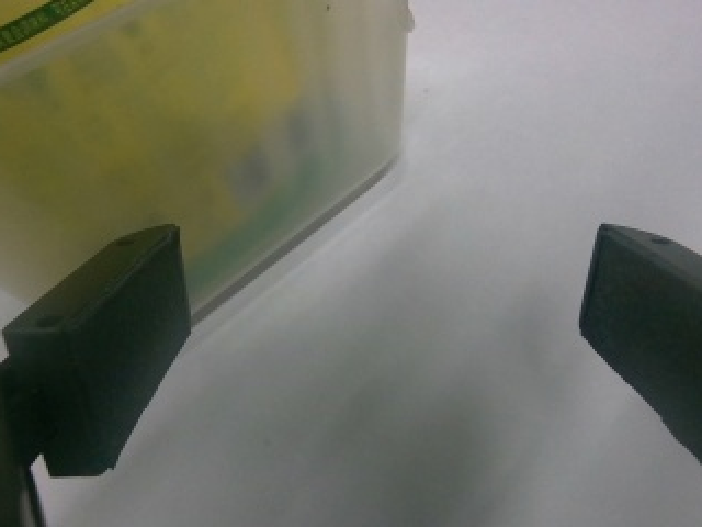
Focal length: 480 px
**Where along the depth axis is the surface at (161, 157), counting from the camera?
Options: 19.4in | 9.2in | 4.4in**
4.4in

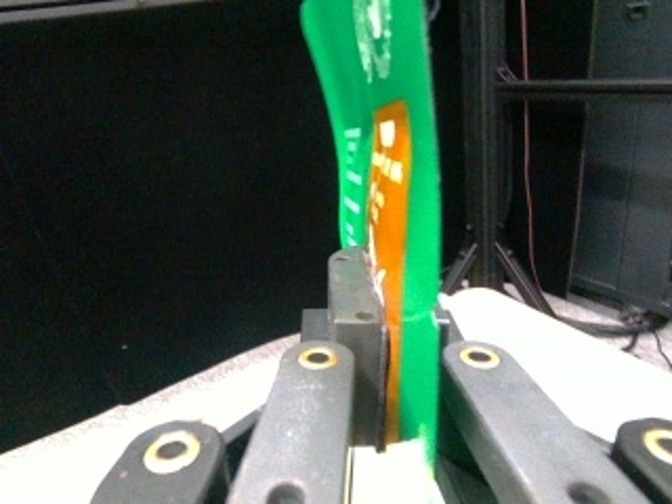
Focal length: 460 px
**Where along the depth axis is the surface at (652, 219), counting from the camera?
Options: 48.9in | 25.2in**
48.9in

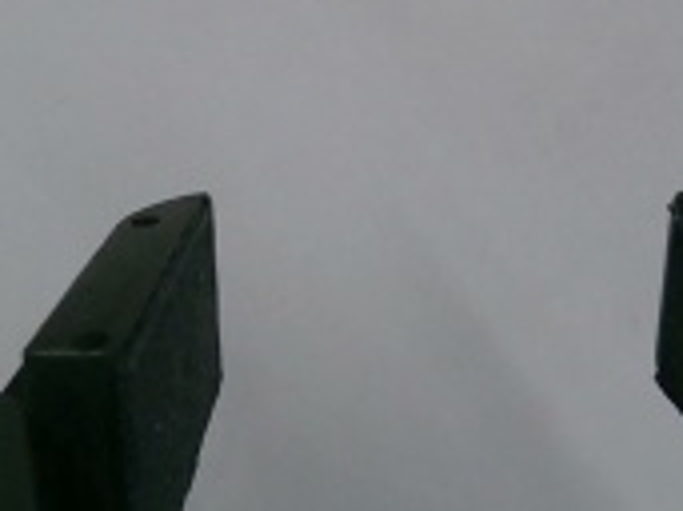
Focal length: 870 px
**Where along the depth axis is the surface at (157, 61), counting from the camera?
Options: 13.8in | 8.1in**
8.1in

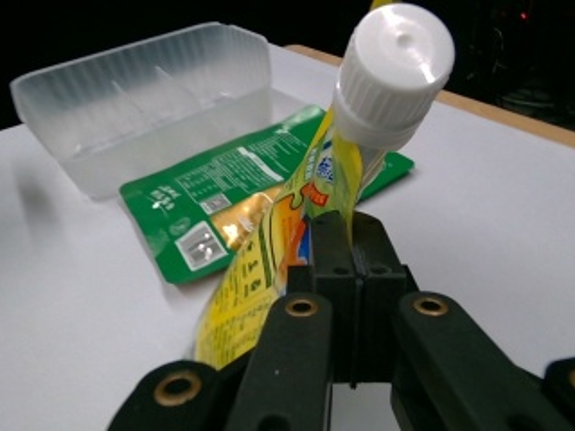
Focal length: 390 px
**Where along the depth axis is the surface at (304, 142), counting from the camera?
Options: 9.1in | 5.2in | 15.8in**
15.8in

